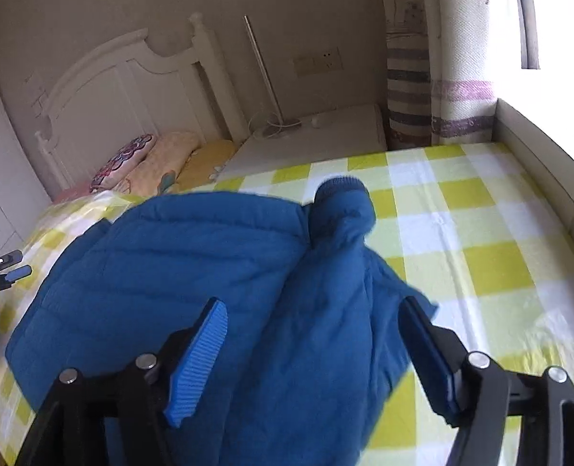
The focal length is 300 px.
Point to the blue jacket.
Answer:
[218,276]

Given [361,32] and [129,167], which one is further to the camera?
[129,167]

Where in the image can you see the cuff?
(340, 190)

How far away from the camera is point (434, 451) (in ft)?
0.448

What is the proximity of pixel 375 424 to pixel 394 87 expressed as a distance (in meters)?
0.838

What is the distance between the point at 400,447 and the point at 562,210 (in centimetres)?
29.4

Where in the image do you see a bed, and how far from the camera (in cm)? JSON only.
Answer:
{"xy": [496, 248], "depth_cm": 23.7}

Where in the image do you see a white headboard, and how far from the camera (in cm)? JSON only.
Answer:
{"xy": [123, 76], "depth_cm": 110.6}

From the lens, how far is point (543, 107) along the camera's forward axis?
27.1 cm

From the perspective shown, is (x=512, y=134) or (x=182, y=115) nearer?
(x=512, y=134)

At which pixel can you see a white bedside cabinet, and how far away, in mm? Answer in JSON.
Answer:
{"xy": [314, 143], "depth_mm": 898}

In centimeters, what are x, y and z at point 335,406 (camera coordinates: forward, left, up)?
(15.4, -2.7, -10.4)

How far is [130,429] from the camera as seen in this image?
5.0 centimetres

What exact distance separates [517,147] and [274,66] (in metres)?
0.970

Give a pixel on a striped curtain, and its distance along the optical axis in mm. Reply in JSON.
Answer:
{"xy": [453, 57], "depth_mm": 317}

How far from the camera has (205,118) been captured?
1.193 meters

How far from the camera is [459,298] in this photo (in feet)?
0.709

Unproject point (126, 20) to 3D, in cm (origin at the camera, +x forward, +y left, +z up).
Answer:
(94.9, 76.3, 96.4)

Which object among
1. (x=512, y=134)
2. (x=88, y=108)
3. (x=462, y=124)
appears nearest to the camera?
(x=512, y=134)

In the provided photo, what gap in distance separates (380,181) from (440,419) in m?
0.299

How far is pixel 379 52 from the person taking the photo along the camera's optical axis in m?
0.912

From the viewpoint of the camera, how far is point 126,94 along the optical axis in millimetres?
1169

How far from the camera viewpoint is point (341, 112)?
3.405ft
